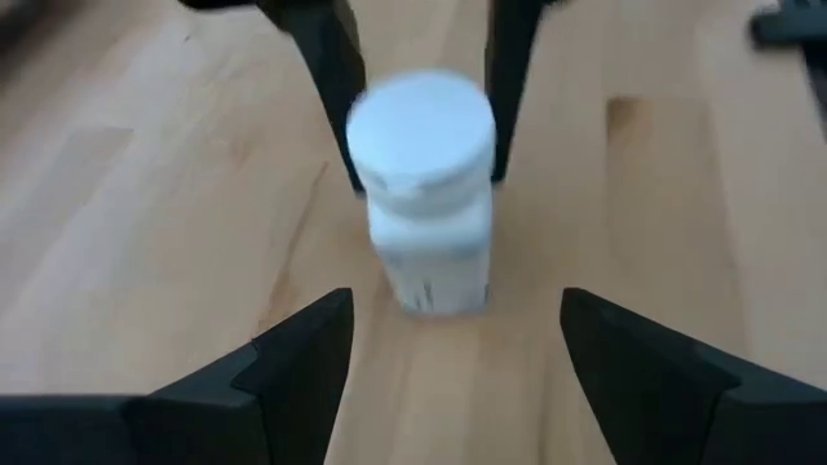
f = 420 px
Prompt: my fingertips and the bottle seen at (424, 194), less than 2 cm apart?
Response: No

